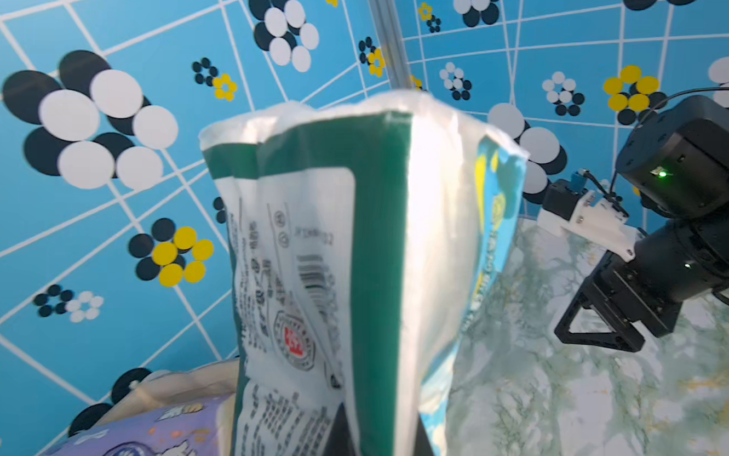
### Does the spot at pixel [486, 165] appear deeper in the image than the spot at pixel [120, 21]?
Nope.

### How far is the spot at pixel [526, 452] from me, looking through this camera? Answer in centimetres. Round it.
47 centimeters.

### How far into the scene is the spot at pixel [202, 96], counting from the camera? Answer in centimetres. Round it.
55 centimeters.

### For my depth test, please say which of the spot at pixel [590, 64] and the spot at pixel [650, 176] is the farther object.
The spot at pixel [590, 64].

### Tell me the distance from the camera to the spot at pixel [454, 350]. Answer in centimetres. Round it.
8 centimeters.

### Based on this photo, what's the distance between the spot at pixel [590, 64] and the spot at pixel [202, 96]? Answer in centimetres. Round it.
62 centimeters.

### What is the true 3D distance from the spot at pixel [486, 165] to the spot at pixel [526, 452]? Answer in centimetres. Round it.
52 centimeters.

